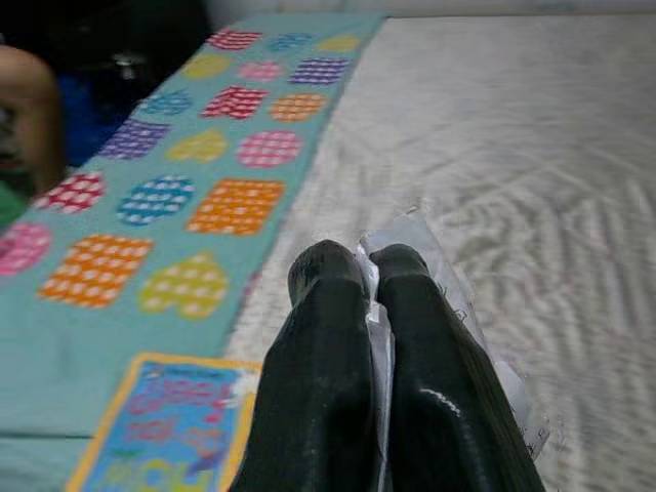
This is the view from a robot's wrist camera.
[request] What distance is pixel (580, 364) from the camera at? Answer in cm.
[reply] About 44.5 centimetres.
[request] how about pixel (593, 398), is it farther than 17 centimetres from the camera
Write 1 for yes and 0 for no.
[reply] 1
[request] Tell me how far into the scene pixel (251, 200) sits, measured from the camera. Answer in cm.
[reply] Close to 70.6 centimetres.
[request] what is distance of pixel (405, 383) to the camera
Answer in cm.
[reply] Looks like 6.0 centimetres.
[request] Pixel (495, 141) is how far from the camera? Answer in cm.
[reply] I'd estimate 74.9 centimetres.
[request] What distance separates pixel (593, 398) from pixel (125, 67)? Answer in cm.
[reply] About 135.3 centimetres apart.
